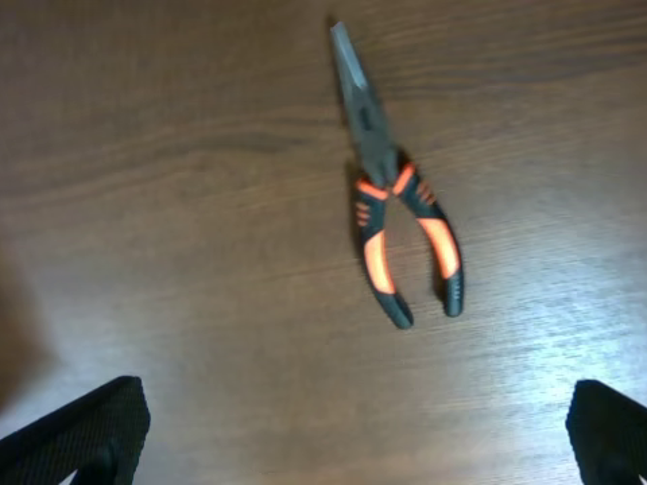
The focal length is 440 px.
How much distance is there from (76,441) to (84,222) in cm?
23.1

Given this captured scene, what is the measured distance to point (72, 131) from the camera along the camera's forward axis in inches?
10.21

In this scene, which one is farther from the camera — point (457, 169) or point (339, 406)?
point (339, 406)

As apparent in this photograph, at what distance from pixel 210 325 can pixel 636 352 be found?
26.7 centimetres

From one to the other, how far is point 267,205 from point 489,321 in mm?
150

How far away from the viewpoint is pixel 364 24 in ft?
0.718

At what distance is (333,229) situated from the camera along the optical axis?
0.254 metres

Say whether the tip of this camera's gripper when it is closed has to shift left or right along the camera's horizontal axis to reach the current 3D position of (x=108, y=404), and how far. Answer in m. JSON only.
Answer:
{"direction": "left", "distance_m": 0.047}

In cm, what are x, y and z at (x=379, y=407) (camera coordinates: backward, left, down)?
(-29.0, -3.8, 11.0)

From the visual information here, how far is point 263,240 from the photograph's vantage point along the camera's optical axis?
26.3cm

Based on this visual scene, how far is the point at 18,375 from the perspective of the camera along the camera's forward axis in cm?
32.3

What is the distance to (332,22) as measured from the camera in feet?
0.724

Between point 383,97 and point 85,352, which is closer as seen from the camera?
point 383,97

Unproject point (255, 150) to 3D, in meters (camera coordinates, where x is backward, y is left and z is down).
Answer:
(-0.247, 0.037, -0.051)

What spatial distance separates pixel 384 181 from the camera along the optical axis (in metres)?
0.230

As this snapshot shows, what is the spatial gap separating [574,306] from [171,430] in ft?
0.933

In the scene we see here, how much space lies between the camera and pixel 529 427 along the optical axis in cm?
28.0

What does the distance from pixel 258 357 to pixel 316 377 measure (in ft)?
0.132

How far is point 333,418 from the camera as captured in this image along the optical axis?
29.8 cm

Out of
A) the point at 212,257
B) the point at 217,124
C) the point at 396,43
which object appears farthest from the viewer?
the point at 212,257

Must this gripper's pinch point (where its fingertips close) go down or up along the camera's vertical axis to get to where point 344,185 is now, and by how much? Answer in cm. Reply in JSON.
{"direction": "up", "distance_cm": 6.7}

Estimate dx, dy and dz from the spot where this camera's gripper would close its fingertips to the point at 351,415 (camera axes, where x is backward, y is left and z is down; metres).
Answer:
(-0.200, -0.012, 0.083)

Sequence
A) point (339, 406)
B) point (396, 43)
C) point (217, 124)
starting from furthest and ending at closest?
point (339, 406)
point (217, 124)
point (396, 43)

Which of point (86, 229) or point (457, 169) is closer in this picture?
point (457, 169)

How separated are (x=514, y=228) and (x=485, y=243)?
0.018 m

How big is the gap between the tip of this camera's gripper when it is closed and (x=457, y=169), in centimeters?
17.1

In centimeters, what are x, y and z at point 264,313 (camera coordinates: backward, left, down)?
(-27.9, 3.6, 4.4)
